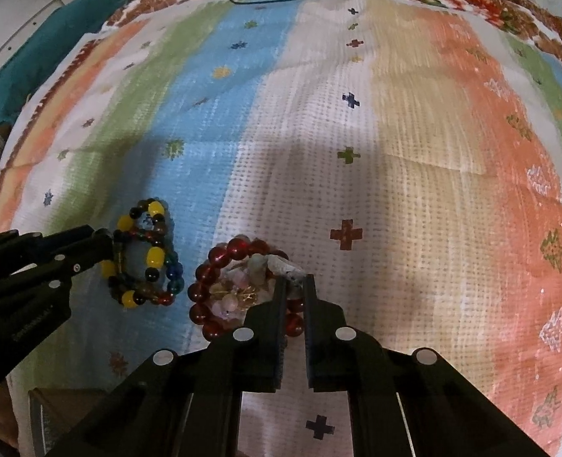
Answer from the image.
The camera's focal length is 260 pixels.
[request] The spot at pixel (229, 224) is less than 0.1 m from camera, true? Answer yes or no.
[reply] no
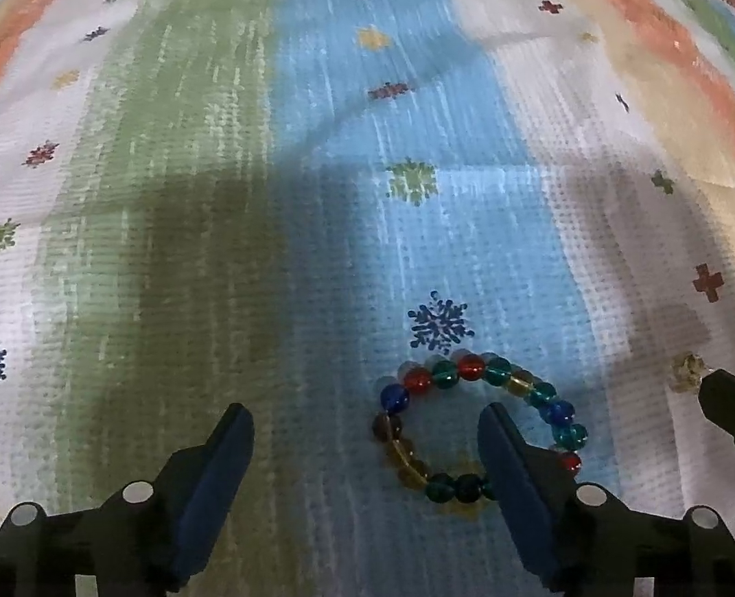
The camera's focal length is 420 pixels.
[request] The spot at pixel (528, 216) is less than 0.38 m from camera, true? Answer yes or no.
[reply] yes
